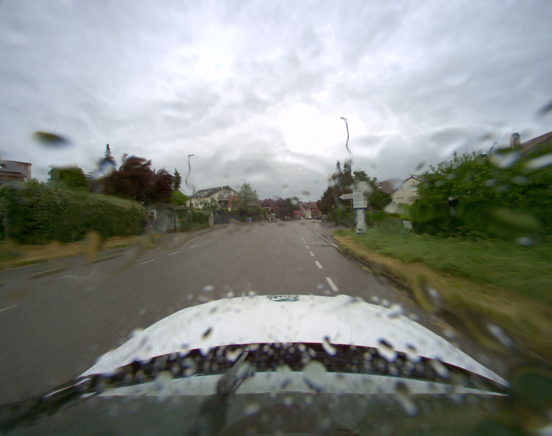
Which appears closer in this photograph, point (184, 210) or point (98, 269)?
point (98, 269)

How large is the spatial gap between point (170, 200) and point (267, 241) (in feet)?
40.5

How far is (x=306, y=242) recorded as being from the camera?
12450 mm

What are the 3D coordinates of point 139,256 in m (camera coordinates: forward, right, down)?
(8.48, -5.75, 1.59)

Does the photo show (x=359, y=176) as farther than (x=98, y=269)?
Yes

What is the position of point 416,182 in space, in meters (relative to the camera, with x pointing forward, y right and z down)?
(10.32, 6.83, -1.67)

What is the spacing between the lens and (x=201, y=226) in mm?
25482

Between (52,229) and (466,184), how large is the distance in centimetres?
1869

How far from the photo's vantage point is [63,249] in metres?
9.06

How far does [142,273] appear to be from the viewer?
5915mm

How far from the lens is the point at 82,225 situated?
11.6 meters

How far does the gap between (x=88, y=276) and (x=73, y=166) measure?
3711 centimetres

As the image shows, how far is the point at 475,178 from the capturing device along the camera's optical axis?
26.0 ft

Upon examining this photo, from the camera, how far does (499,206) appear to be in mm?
7548

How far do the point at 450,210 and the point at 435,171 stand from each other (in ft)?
8.82

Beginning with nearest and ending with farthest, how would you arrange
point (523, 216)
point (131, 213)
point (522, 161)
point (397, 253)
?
point (397, 253), point (523, 216), point (522, 161), point (131, 213)

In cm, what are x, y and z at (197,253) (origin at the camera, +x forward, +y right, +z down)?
(927, -368, 161)

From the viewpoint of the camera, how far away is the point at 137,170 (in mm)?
17126

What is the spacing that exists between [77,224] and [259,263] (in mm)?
11087

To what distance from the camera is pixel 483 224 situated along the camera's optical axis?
7.50 m

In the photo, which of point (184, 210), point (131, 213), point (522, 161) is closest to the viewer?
point (522, 161)

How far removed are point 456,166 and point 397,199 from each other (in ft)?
151
